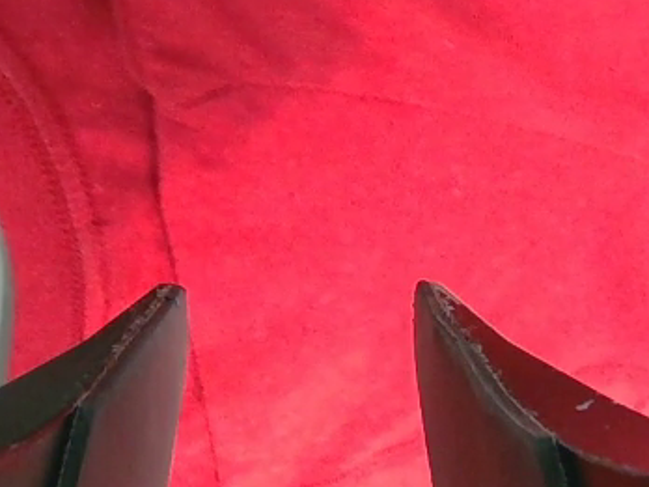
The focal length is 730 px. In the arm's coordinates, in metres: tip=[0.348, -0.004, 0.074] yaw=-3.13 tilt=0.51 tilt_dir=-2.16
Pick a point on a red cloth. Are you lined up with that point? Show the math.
Red cloth: at (293, 38)
Going straight down, the gripper lands at: (239, 197)
Error right in the picture: about 0.014 m
Error up in the picture: about 0.042 m
Picture right, in the arm's axes = (cos(yaw), sin(yaw)) = (cos(-3.13), sin(-3.13)) = (-1.000, -0.012)
Picture up, in the arm's axes = (-sin(yaw), cos(yaw)) = (0.012, -1.000)
Move = error right * picture right + error up * picture up = 0.014 * (-1.000, -0.012) + 0.042 * (0.012, -1.000) = (-0.013, -0.042) m
New position = tip + move = (0.348, -0.004) + (-0.013, -0.042) = (0.335, -0.046) m
Length of the move = sqrt((-0.013)^2 + (-0.042)^2) = 0.044 m
Lined up (within 0.02 m)? 0.044 >= 0.02, so no
